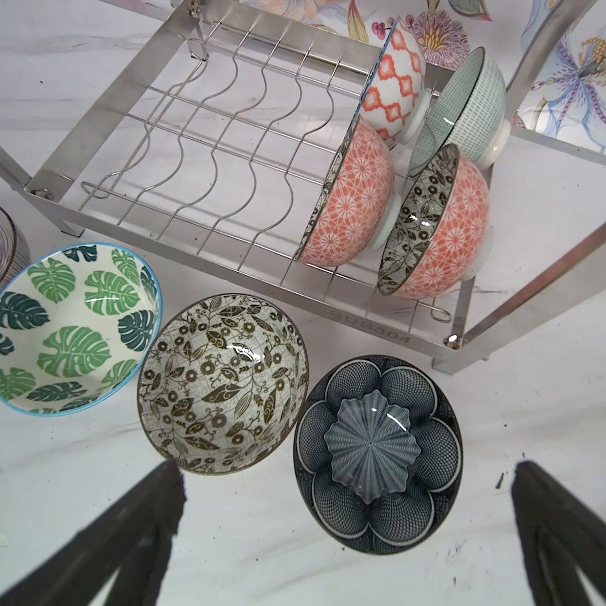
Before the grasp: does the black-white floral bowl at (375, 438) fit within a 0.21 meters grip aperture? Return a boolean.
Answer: true
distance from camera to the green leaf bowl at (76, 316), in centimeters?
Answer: 28.8 centimeters
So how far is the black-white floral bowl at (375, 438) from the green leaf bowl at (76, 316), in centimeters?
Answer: 26.9 centimeters
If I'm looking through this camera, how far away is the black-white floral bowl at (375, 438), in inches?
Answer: 10.6 inches
